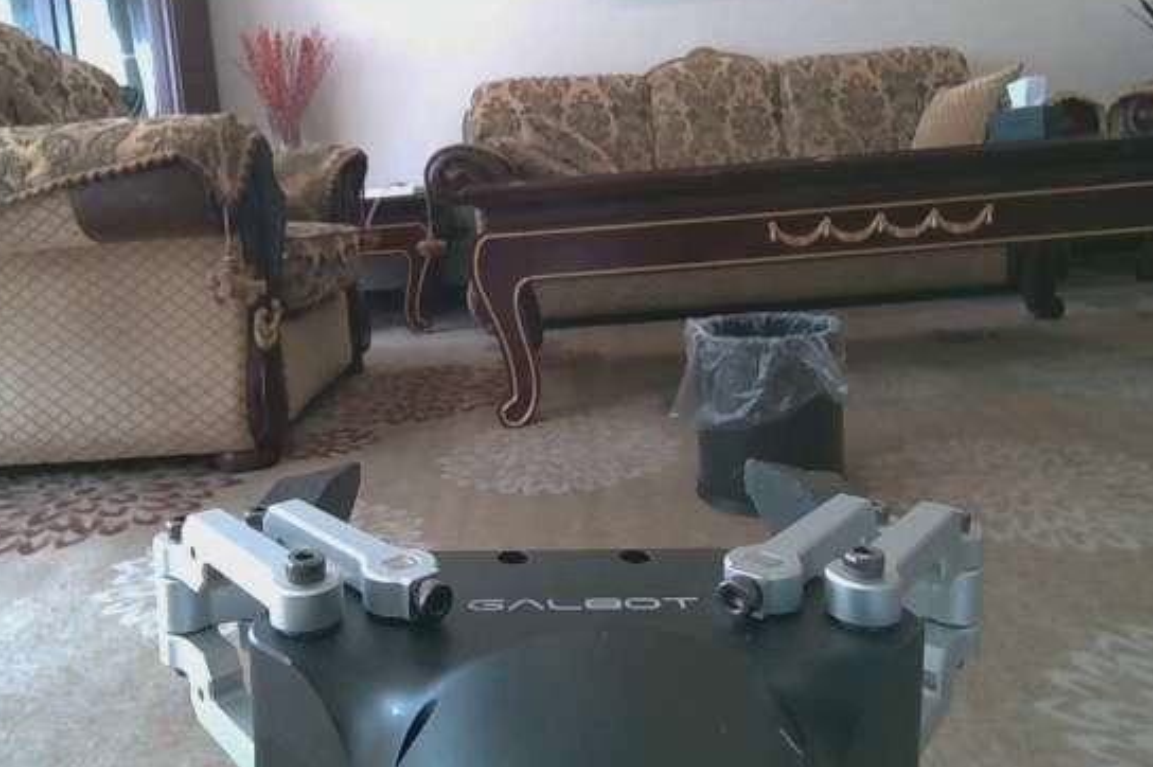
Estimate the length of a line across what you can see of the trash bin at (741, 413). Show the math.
True size: about 21.8 cm
Edge pixels: (683, 416), (840, 408)
Size in pixels = sqrt((840 - 683)^2 + (416 - 408)^2) = 157 px
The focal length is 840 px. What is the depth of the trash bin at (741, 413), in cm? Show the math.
Depth = focal length * true size / size in pixels = 840 * 21.8 / 157 = 116.6 cm
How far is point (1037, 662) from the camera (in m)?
0.796
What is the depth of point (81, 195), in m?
1.380
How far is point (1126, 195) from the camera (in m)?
1.667
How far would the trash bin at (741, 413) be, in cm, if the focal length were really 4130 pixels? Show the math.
Depth = focal length * true size / size in pixels = 4130 * 21.8 / 157 = 573.5 cm
